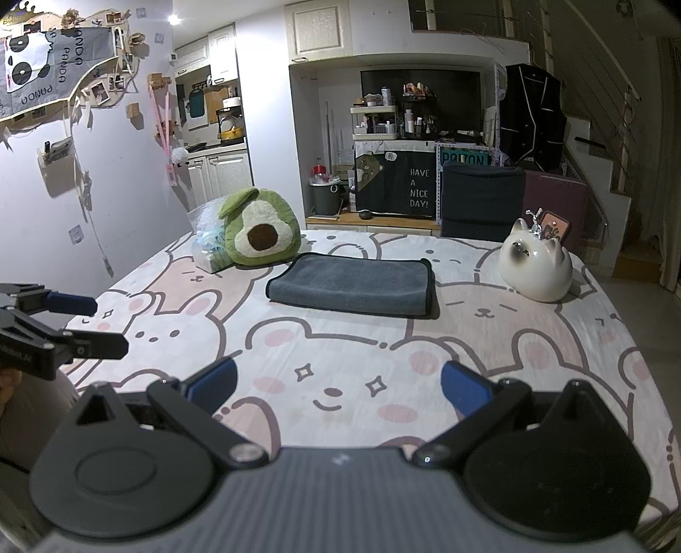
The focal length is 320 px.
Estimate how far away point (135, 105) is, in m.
0.906
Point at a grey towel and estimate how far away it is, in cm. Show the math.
Position in the image: (372, 286)
Endpoints: (271, 279), (433, 288)
Span in pixels = sqrt((433 - 271)^2 + (288 - 279)^2) = 162 px
True span: about 29.8 cm
Distance from the camera = focal length * true span / span in pixels = 320 * 29.8 / 162 = 58.9 cm
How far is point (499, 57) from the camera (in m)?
1.420
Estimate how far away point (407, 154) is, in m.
2.089
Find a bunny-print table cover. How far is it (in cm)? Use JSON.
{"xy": [320, 377], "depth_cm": 42.2}
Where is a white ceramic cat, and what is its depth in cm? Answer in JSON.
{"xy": [535, 266], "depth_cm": 49.8}
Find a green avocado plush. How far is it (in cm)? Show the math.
Position in the image: (263, 231)
Endpoints: (225, 233), (295, 216)
Span in pixels = sqrt((295 - 225)^2 + (233 - 216)^2) = 72 px
True span: about 16.8 cm
Distance from the camera = focal length * true span / span in pixels = 320 * 16.8 / 72 = 74.7 cm
